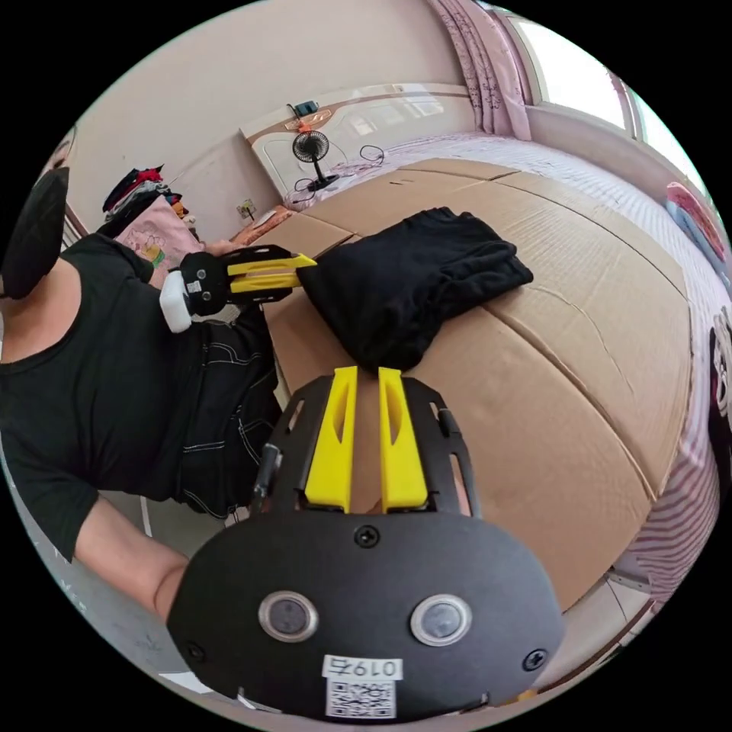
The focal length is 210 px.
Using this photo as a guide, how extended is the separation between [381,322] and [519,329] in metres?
0.228

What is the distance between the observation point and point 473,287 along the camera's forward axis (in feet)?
1.019

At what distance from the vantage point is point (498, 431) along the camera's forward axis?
244mm

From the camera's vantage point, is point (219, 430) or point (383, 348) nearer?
point (383, 348)

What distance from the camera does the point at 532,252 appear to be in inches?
14.22

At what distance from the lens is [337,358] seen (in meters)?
0.378

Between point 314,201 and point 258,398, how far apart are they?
1.311m

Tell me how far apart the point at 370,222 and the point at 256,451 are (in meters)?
0.765

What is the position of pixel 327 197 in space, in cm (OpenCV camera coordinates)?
(-25.6, -107.0, 103.8)

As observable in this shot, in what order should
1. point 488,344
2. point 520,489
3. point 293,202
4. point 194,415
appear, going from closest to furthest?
1. point 520,489
2. point 488,344
3. point 194,415
4. point 293,202

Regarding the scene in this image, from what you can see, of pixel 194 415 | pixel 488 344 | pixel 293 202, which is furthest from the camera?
pixel 293 202

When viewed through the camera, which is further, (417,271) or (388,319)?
(417,271)

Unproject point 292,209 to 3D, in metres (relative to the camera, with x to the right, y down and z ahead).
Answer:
(-0.575, -1.220, 1.271)

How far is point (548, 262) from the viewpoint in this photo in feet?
1.102

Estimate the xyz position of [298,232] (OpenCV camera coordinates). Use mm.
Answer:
(-310, -611, 794)

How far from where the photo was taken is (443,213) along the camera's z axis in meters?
0.488

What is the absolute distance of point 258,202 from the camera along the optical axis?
58.46 inches

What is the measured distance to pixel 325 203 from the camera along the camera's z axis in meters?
0.948

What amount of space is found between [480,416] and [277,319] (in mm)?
504

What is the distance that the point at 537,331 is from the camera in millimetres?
282

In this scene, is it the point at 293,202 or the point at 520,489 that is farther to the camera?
the point at 293,202

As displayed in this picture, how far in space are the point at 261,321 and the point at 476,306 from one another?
569 mm

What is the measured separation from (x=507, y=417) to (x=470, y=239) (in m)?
0.399
